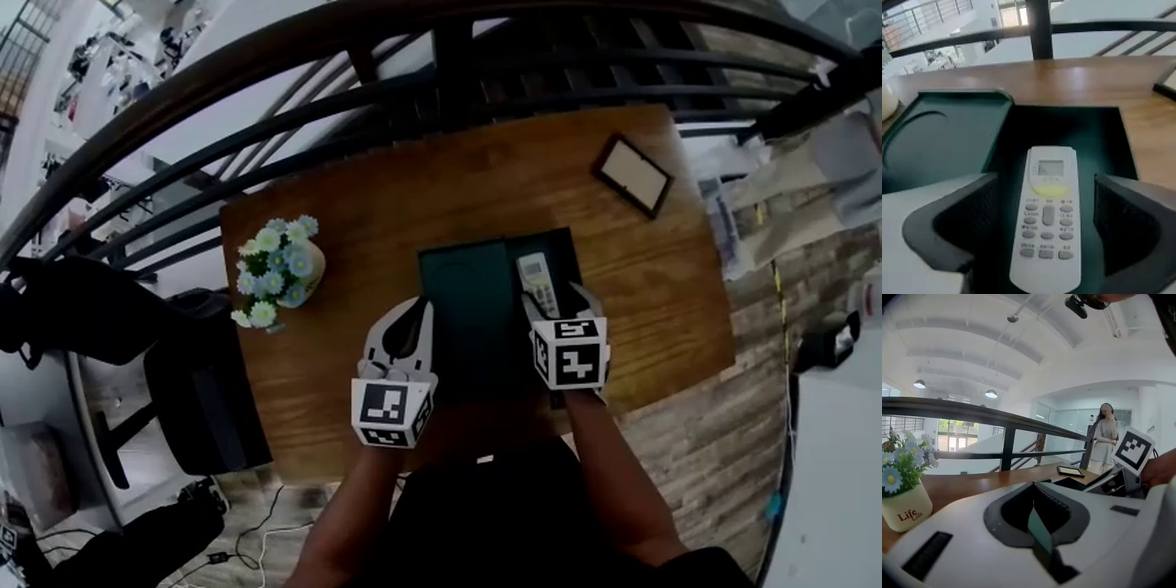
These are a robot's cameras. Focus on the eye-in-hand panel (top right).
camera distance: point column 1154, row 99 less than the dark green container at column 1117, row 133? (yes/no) No.
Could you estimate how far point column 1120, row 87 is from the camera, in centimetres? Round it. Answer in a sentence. From the viewpoint of this photo, point column 1120, row 87 is 26 cm away.
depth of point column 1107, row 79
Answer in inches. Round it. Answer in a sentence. Relative to the camera, point column 1107, row 79 sits at a depth of 11 in.
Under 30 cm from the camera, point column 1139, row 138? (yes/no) Yes.
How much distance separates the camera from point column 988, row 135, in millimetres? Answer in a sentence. Point column 988, row 135 is at a depth of 155 mm.
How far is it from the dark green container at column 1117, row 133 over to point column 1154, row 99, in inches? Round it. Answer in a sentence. Point column 1154, row 99 lies at a distance from the dark green container at column 1117, row 133 of about 6 in.
